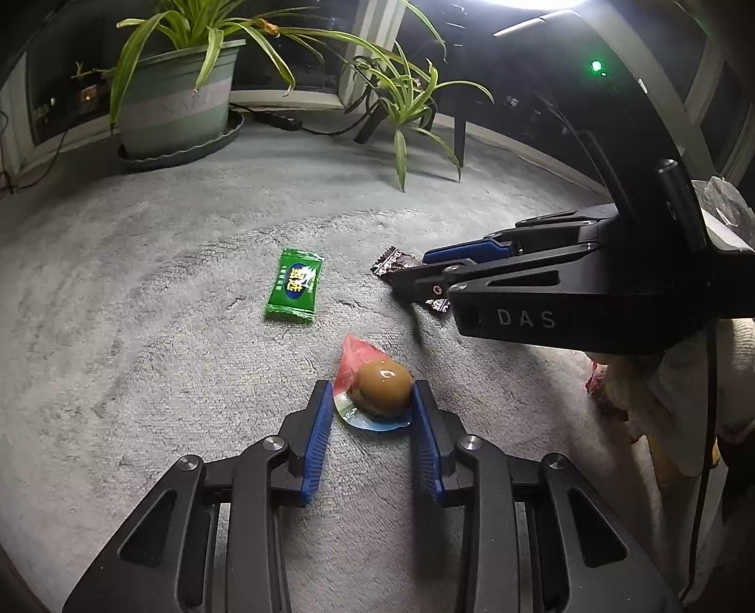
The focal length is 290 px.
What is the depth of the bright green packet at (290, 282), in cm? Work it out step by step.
Actual size ~ 2.3 cm
Edge pixels: (275, 280), (316, 287)
Apparent size = sqrt((316 - 275)**2 + (287 - 280)**2) = 42 px
Depth = focal length * actual size / apparent size = 290 * 2.3 / 42 = 15.9 cm
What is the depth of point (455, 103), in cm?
25.7
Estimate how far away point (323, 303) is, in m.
0.155
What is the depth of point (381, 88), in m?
0.214
